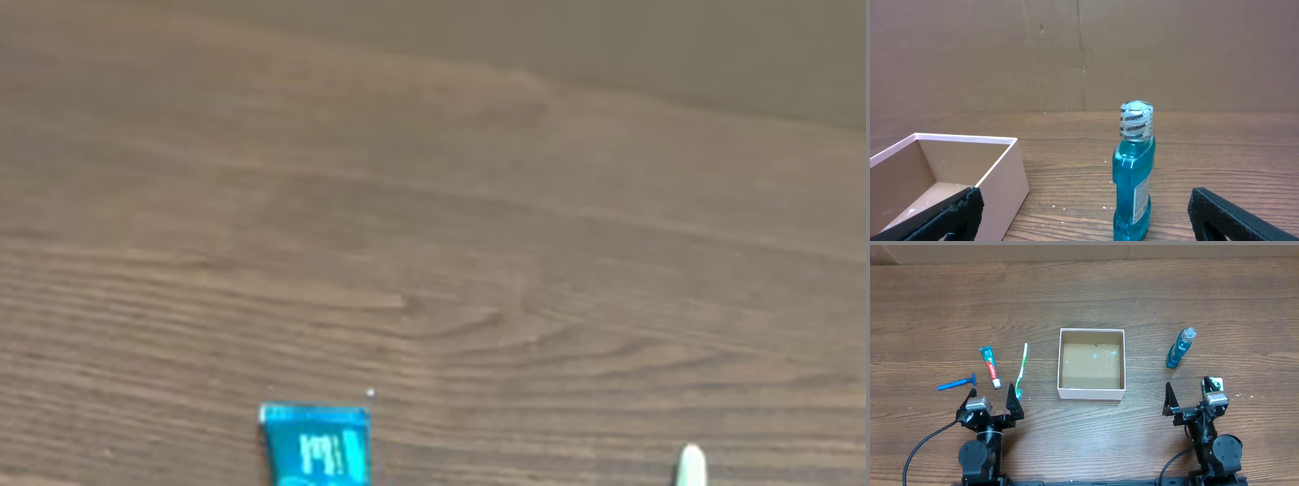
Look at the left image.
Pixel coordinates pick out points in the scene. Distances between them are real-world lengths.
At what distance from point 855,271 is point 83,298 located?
33.2 centimetres

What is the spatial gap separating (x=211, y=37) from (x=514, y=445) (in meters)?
0.368

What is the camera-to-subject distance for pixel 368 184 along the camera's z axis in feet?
1.579

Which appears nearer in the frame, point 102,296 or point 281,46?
point 102,296

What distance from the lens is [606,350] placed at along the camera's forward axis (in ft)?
1.268

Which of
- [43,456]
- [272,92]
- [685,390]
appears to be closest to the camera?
[43,456]

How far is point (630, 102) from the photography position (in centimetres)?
58.9

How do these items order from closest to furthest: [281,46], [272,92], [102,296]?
[102,296], [272,92], [281,46]

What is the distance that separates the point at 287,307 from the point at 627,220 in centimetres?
17.0

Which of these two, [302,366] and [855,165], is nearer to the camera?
[302,366]

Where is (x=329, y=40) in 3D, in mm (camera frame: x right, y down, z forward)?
(-61, -125, 625)

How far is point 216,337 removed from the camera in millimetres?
380

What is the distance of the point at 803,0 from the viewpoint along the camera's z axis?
54.7cm

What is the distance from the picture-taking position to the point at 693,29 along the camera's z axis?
571 mm

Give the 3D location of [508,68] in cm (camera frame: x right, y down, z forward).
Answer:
(4.8, -10.9, 61.2)

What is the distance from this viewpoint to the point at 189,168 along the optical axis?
48.3 centimetres

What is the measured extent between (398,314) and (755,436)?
0.145 m

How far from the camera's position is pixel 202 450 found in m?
0.333

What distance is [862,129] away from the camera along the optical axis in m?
0.580

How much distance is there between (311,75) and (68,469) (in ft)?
1.019

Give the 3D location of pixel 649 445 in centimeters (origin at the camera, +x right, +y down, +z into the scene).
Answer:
(7.6, 7.1, 34.3)

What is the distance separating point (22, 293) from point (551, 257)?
209mm

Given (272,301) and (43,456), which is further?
(272,301)
